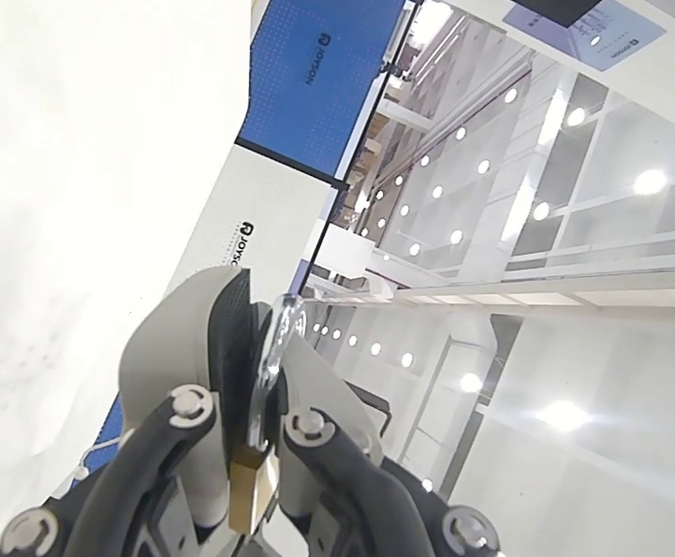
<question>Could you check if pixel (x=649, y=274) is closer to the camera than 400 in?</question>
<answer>Yep.</answer>
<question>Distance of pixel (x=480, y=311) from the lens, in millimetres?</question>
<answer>8490 mm.</answer>
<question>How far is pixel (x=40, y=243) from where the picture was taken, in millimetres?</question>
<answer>205 mm.</answer>
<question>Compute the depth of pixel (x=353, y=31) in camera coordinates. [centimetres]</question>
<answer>349.6 cm.</answer>
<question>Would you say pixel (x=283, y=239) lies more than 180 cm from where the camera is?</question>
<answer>Yep.</answer>
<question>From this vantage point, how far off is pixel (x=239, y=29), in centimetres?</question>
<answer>43.1 cm.</answer>
